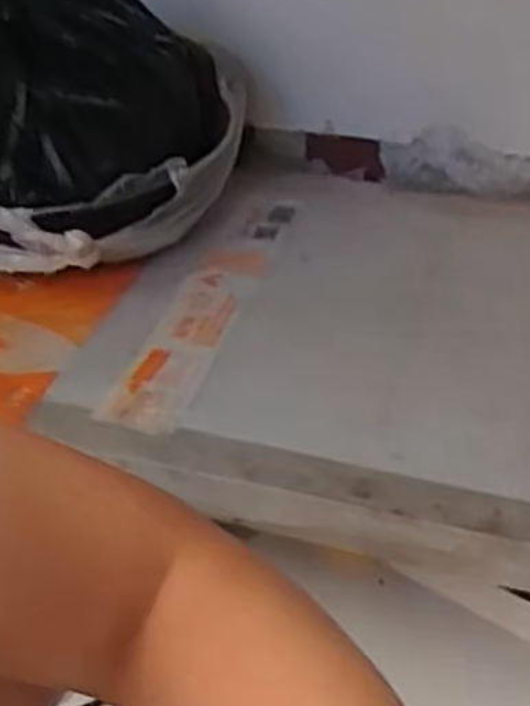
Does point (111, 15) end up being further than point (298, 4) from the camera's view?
No

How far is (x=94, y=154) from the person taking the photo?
2.736ft

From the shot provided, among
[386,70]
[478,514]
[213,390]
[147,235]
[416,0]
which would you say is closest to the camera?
[478,514]

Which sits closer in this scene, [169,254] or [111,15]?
[111,15]

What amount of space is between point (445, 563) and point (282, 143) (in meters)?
0.60

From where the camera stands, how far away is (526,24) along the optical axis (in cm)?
96.2

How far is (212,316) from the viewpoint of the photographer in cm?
79.6

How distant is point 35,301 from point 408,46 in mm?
516

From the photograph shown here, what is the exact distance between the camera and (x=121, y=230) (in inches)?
31.35

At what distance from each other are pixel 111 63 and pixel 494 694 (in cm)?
60.3

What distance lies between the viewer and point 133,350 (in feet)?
2.56

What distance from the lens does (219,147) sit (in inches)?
33.82

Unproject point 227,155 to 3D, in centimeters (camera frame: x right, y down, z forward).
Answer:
(-3.5, -18.0, 86.4)

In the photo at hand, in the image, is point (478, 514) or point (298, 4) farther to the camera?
point (298, 4)

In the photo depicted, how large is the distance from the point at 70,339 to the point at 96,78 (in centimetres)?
21.7

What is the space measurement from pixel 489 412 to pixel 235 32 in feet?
2.13

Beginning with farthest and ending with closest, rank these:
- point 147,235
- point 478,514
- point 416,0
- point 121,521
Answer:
point 416,0
point 147,235
point 478,514
point 121,521

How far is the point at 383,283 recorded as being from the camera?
2.772ft

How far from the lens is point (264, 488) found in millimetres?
647

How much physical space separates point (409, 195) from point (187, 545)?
69.9 centimetres

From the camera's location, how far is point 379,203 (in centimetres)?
95.3

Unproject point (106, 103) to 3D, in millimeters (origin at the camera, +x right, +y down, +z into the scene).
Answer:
(-131, -205, 780)

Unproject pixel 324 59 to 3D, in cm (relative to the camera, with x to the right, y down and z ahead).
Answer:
(7.2, -35.3, 114.1)
